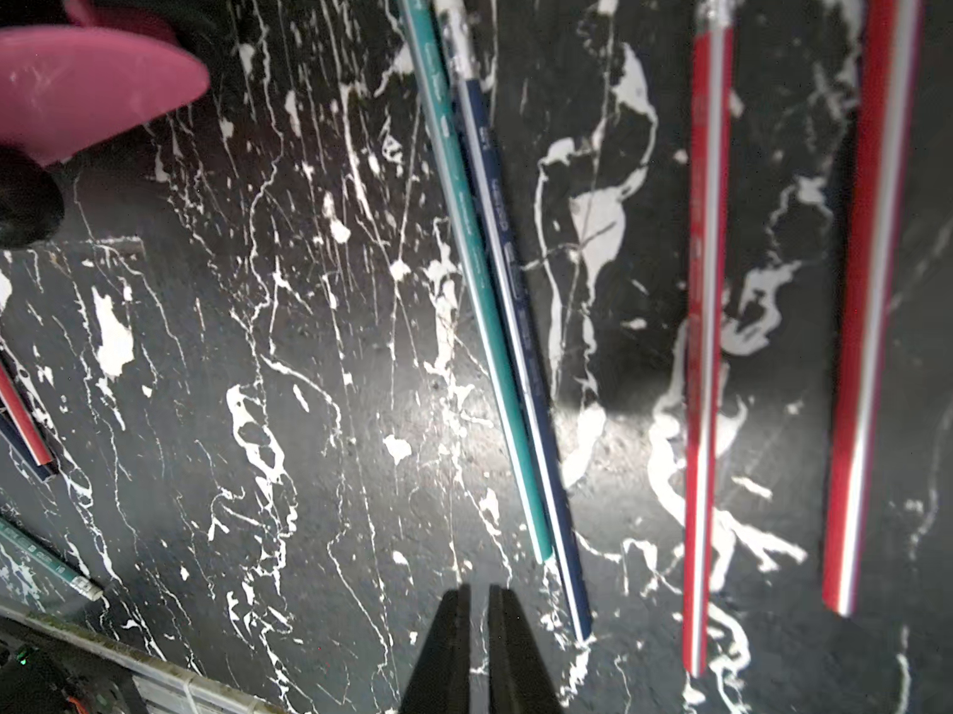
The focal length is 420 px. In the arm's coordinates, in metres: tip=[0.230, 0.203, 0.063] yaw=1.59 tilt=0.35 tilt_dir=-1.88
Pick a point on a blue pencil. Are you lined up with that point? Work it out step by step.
Blue pencil: pixel (568, 567)
Spot straight below the gripper: (533, 484)
Error right in the image ≈ 0.014 m
Error up in the image ≈ -0.029 m
Image right, in the arm's axes = (cos(yaw), sin(yaw)) = (cos(1.59), sin(1.59)) = (-0.019, 1.000)
Image up, in the arm's axes = (-sin(yaw), cos(yaw)) = (-1.000, -0.019)
Move = error right × image right + error up × image up = 0.014 × (-0.019, 1.000) + (-0.029) × (-1.000, -0.019) = (0.029, 0.015) m
Goal = tip + move = (0.230, 0.203) + (0.029, 0.015) = (0.259, 0.218) m
Length of the move = √(0.029² + 0.015²) = 0.033 m
Lined up (within 0.02 m)? 0.033 ≥ 0.02, so no
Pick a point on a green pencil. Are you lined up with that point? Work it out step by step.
Green pencil: pixel (475, 263)
Spot straight below the gripper: (533, 484)
Error right in the image ≈ -0.019 m
Error up in the image ≈ 0.065 m
Image right, in the arm's axes = (cos(yaw), sin(yaw)) = (cos(1.59), sin(1.59)) = (-0.019, 1.000)
Image up, in the arm's axes = (-sin(yaw), cos(yaw)) = (-1.000, -0.019)
Move = error right × image right + error up × image up = -0.019 × (-0.019, 1.000) + 0.065 × (-1.000, -0.019) = (-0.065, -0.020) m
Goal = tip + move = (0.230, 0.203) + (-0.065, -0.020) = (0.165, 0.183) m
Length of the move = √((-0.065)² + (-0.020)²) = 0.068 m
Lined up (within 0.02 m)? 0.068 ≥ 0.02, so no
